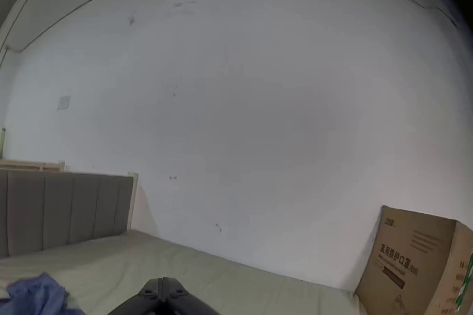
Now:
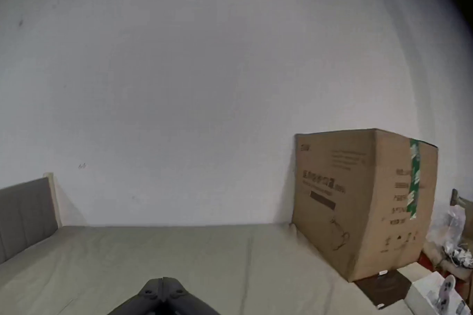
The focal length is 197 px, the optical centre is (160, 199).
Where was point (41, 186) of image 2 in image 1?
[123, 184]
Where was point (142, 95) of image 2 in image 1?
[254, 126]
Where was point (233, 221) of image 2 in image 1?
[304, 277]
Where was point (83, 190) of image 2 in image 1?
[166, 201]
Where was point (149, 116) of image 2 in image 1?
[257, 150]
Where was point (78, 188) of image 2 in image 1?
[161, 198]
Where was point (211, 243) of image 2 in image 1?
[285, 295]
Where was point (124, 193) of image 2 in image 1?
[208, 218]
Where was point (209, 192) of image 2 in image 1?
[293, 242]
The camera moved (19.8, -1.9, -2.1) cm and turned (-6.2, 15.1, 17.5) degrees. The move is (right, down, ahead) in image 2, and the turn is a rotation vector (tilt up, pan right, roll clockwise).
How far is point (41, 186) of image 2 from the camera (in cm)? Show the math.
Same point in image 1: (123, 184)
Lens distortion: too large to triangulate
Depth ≈ 110.7 cm
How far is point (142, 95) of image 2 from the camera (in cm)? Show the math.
Same point in image 1: (254, 126)
Lens distortion: too large to triangulate
Depth ≈ 98.0 cm
